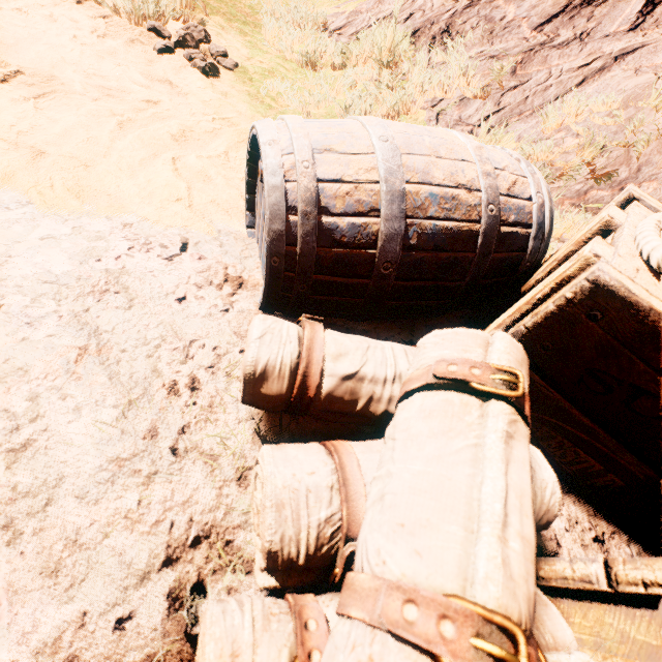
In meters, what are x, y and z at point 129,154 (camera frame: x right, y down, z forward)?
(-0.96, -0.84, 1.57)

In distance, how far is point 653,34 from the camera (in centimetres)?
202

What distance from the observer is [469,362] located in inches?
23.3

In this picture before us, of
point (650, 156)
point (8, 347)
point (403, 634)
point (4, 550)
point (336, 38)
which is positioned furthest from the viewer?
point (336, 38)

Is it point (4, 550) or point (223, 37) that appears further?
point (223, 37)

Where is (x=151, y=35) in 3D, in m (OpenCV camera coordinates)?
(-1.39, -2.29, 2.57)

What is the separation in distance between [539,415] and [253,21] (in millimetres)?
4487

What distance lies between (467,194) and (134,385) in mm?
1088

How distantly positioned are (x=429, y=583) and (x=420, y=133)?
3.64 feet

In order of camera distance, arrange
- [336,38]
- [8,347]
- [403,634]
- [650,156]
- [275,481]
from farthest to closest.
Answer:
[336,38] > [650,156] > [8,347] > [275,481] > [403,634]

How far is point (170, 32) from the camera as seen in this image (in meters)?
2.63

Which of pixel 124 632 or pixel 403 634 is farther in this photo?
pixel 124 632

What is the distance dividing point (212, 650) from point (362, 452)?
378 mm

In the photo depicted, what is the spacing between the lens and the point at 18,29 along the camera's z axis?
2.12 m

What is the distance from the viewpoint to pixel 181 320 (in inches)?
41.0

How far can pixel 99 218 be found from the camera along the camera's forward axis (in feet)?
4.20

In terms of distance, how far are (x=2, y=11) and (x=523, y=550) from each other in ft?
12.6

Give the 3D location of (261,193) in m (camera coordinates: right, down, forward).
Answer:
(-0.25, -0.48, 1.16)

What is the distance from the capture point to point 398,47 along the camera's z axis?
2.92 meters

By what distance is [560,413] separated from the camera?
887 millimetres

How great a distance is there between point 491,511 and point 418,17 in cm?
404

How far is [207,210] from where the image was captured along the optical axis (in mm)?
1471

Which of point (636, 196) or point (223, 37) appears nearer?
point (636, 196)
